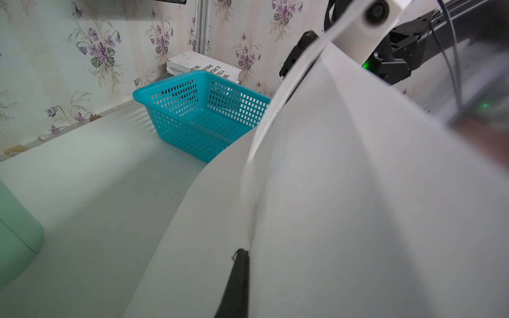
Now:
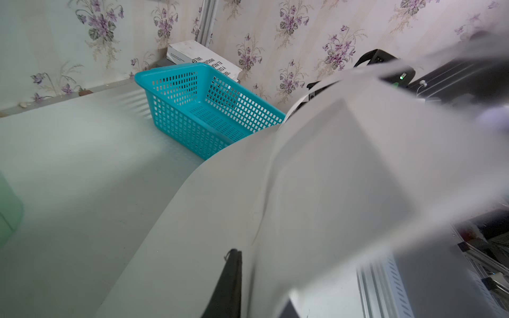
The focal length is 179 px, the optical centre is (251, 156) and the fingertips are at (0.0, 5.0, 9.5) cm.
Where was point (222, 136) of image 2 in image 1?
[224, 138]
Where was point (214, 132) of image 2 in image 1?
[215, 136]
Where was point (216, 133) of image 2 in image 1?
[217, 137]
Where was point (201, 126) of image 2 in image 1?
[202, 132]
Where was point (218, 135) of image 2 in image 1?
[219, 138]
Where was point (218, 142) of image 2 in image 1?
[221, 145]
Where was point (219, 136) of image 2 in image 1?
[220, 139]
